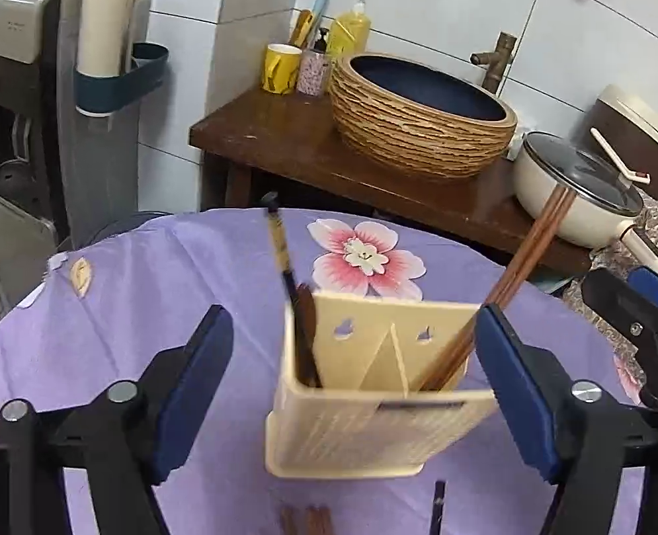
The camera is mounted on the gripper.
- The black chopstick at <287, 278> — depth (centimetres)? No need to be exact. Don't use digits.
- Twenty-one centimetres
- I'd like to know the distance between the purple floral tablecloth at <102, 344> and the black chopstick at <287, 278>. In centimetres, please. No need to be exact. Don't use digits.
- Twenty-three centimetres
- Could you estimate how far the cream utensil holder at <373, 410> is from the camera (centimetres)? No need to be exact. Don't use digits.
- Twenty-one centimetres
